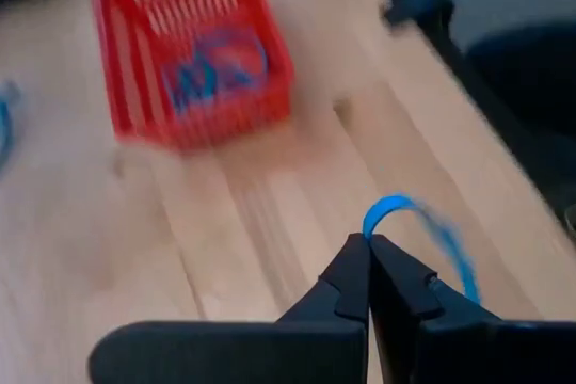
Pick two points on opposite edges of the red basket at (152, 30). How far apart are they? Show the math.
Actual size ≈ 11.5 cm
Edges: (106, 75), (291, 75)
Size in the image = 291 − 106 = 185 px
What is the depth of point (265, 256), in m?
0.23
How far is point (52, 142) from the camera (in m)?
0.27
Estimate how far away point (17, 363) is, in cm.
21.9
